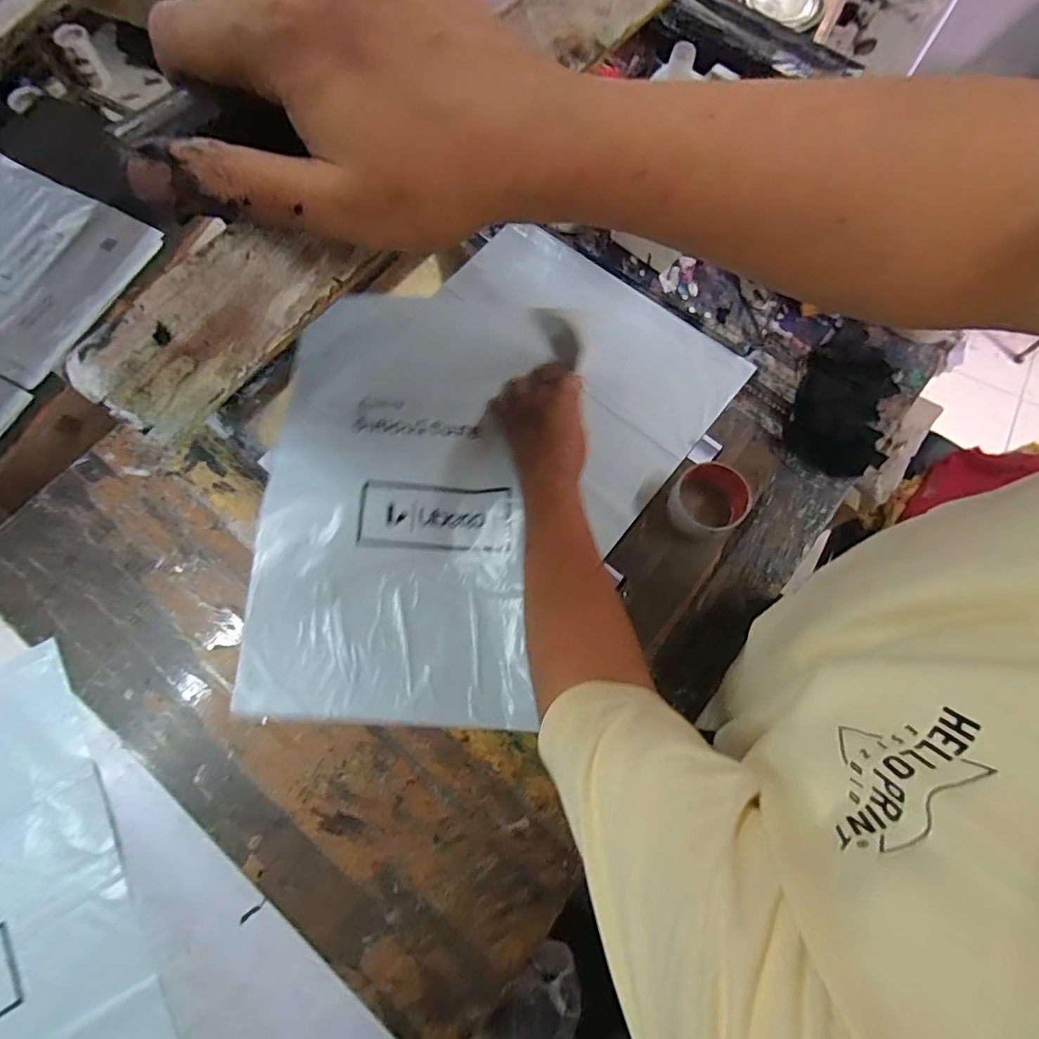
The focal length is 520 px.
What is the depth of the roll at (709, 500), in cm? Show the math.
Opposite edges: (666, 500), (752, 499)
Actual size ≈ 9.8 cm
Apparent size = √((752 − 666)² + (500 − 499)²) = 86 px
Depth = focal length × actual size / apparent size = 520 × 9.8 / 86 = 59.3 cm
